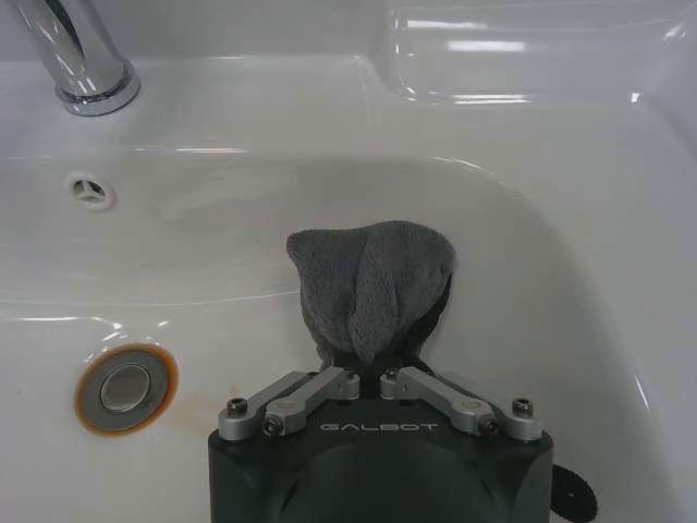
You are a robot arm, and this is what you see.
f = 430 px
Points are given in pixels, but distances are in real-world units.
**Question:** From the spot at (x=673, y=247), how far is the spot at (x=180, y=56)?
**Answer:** About 12.4 in.

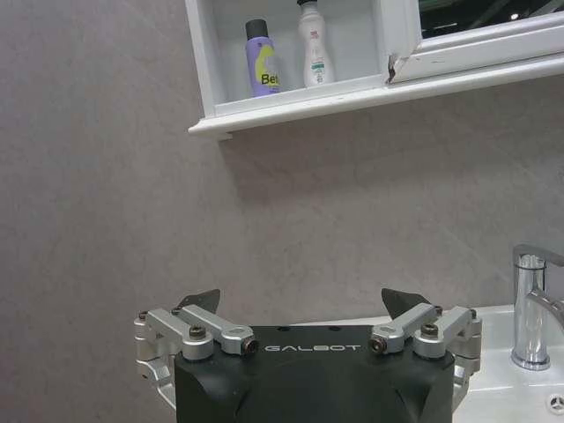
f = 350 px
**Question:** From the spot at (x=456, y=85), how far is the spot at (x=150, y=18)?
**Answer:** About 21.1 in.

